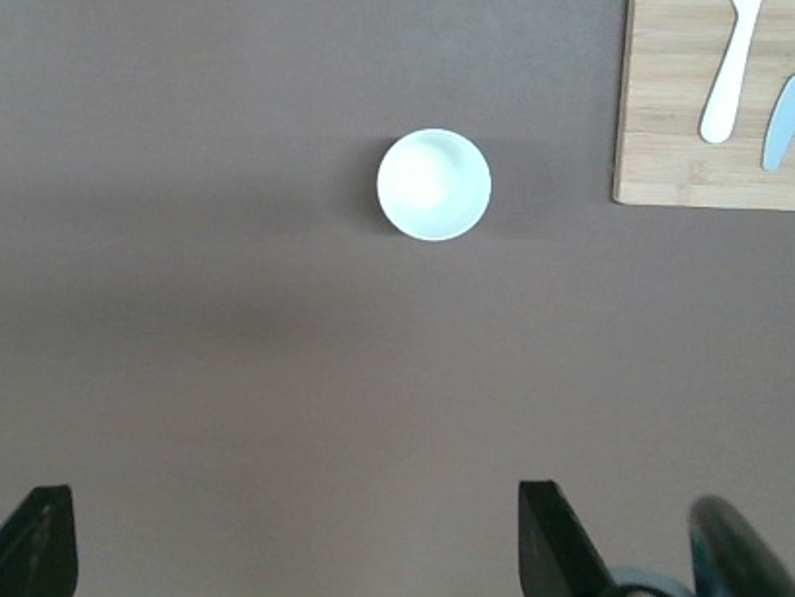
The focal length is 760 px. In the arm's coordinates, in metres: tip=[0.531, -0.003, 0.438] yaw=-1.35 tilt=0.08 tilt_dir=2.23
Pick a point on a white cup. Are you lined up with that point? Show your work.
White cup: at (433, 182)
Going straight down, the gripper lands at: (365, 212)
Error right in the picture ≈ 0.053 m
Error up in the picture ≈ 0.024 m
Picture right, in the arm's axes = (cos(yaw), sin(yaw)) = (cos(-1.35), sin(-1.35)) = (0.219, -0.976)
Picture up, in the arm's axes = (-sin(yaw), cos(yaw)) = (0.976, 0.219)
Move = error right × picture right + error up × picture up = 0.053 × (0.219, -0.976) + 0.024 × (0.976, 0.219) = (0.035, -0.046) m
Target = tip + move = (0.531, -0.003) + (0.035, -0.046) = (0.566, -0.049) m
Length of the move = √(0.035² + (-0.046)²) = 0.058 m
Lined up (within 0.02 m)? 0.058 ≥ 0.02, so no
